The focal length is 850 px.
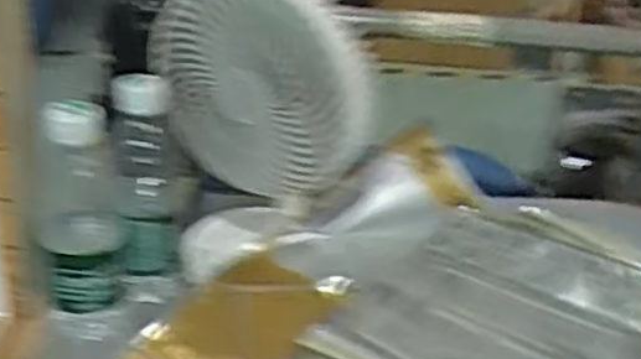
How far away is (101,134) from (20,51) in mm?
106

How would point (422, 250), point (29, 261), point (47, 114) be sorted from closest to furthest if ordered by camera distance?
point (47, 114) → point (29, 261) → point (422, 250)

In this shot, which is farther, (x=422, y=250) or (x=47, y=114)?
(x=422, y=250)

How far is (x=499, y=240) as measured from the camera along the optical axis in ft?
2.192

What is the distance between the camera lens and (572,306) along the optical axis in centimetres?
60.0

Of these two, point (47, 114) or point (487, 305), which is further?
point (487, 305)

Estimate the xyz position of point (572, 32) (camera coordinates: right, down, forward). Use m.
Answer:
(0.245, -0.143, 0.844)

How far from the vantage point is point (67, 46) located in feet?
8.680

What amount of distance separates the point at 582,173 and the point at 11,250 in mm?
1105

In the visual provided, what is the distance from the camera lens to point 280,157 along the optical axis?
0.596 m

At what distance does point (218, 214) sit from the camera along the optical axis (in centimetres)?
71.6

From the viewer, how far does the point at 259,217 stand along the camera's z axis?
72.6cm

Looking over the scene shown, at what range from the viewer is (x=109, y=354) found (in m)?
0.587

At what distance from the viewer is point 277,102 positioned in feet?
1.861

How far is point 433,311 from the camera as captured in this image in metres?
0.599

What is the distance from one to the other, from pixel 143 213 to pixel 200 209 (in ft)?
0.303

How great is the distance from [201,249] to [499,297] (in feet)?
0.803

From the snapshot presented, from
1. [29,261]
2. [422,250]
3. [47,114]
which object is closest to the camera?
[47,114]

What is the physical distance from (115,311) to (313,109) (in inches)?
8.50

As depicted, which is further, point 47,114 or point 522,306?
point 522,306

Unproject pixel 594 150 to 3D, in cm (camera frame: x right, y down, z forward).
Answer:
(44.2, -4.7, 139.4)

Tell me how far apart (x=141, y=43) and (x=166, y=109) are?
7.0cm

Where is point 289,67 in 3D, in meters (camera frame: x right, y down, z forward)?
(-0.020, -0.072, 0.548)
